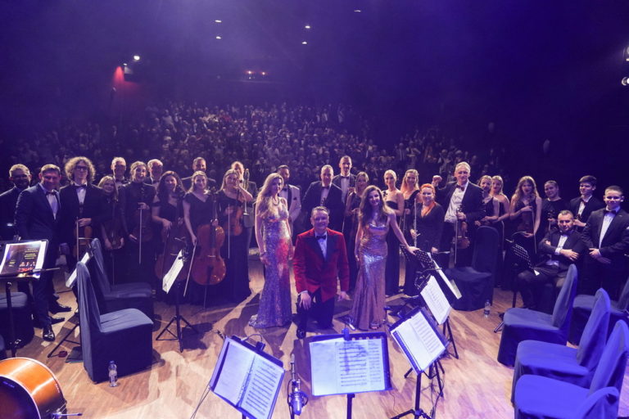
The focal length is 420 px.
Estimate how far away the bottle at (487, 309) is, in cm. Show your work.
Edges: (487, 299), (486, 317)
Physical span ≈ 20.7 cm
Span in pixels = √((487 - 486)² + (317 - 299)²) = 18 px
Depth = focal length · physical span / span in pixels = 420 · 20.7 / 18 = 483.0 cm
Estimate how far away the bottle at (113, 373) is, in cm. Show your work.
Edges: (112, 360), (112, 387)
Physical span ≈ 22.3 cm
Span in pixels = 387 - 360 = 27 px
Depth = focal length · physical span / span in pixels = 420 · 22.3 / 27 = 346.9 cm
